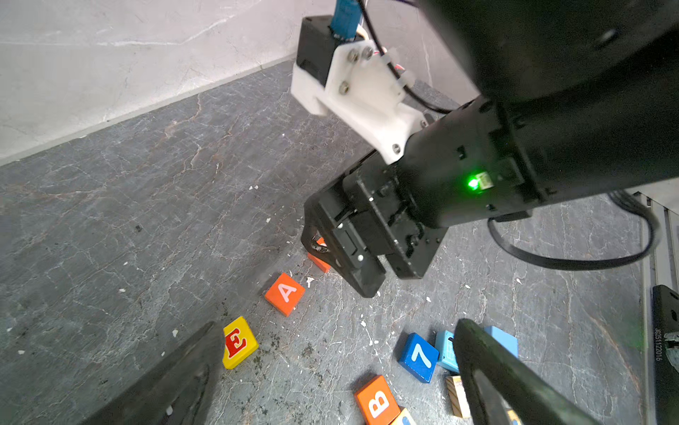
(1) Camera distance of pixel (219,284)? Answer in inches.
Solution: 9.8
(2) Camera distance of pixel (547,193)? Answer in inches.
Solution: 3.7
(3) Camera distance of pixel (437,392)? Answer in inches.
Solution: 9.1
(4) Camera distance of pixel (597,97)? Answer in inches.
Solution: 2.8
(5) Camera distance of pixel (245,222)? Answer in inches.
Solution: 11.5
